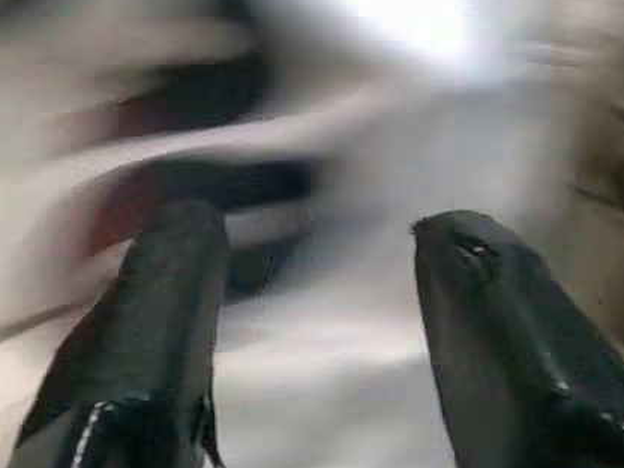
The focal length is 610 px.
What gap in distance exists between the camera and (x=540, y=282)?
0.074 m

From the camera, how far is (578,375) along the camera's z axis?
6.3 cm

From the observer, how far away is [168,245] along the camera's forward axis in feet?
0.257

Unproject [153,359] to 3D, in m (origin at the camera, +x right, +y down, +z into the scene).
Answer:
(-0.016, 0.012, 0.061)

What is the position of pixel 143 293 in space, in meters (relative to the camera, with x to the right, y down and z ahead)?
(-0.019, 0.007, 0.068)

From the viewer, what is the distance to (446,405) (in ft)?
0.289

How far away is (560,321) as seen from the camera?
0.227 ft

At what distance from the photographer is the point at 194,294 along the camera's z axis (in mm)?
71

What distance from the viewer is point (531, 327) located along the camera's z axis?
67 millimetres

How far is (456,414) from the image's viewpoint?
0.082 m

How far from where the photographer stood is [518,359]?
0.215ft
